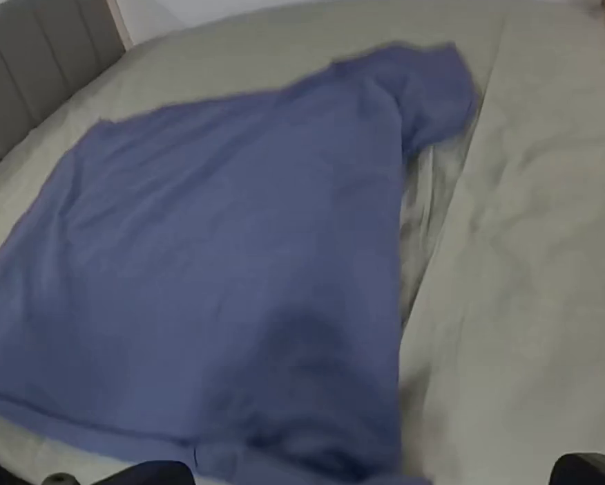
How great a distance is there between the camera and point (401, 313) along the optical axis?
0.256 m

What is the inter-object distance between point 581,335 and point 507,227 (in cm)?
10.8

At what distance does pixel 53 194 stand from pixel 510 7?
3.304ft

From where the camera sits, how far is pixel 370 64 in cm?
52.4

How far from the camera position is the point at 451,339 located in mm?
235

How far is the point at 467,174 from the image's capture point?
339 mm

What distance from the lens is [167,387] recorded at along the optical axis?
26.5 centimetres

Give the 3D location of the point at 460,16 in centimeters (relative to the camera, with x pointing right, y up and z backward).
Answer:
(31.0, 48.9, -70.5)

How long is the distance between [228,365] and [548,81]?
0.535 m

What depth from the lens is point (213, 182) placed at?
412mm

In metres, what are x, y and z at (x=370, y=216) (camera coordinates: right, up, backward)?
(0.056, 0.022, -0.325)

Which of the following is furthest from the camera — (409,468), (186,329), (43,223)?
(43,223)

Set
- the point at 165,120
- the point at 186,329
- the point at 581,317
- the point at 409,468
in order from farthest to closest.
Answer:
the point at 165,120
the point at 186,329
the point at 581,317
the point at 409,468

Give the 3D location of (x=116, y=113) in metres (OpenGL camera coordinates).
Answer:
(-0.357, 0.243, -0.679)

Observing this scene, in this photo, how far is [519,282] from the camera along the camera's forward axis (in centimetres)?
25.0

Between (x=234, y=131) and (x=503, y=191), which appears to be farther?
(x=234, y=131)

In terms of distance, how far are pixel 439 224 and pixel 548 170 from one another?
138mm

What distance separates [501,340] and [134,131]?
577 millimetres

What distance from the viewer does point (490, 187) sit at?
12.61 inches

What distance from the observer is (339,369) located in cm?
23.7

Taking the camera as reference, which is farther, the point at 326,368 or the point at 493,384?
the point at 326,368

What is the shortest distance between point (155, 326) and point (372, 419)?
18.8cm
